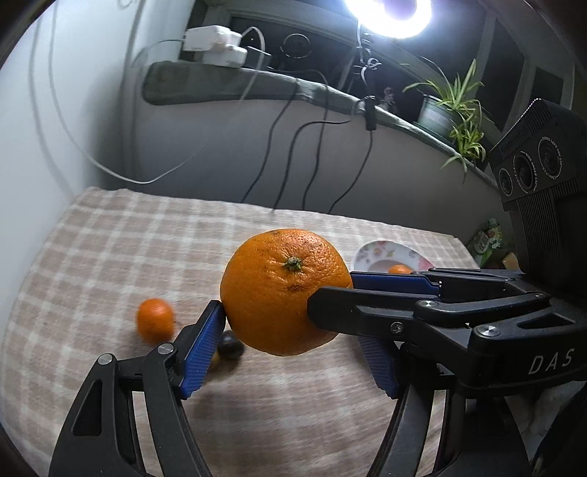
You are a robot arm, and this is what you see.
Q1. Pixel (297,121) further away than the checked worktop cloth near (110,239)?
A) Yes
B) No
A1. A) Yes

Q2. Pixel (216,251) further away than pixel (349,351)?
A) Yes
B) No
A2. A) Yes

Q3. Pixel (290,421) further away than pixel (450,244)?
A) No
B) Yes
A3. A) No

